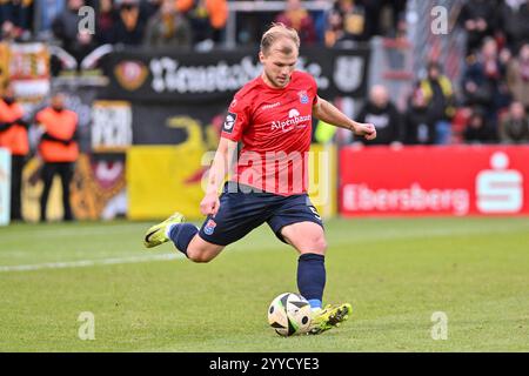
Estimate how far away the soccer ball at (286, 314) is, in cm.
898.4
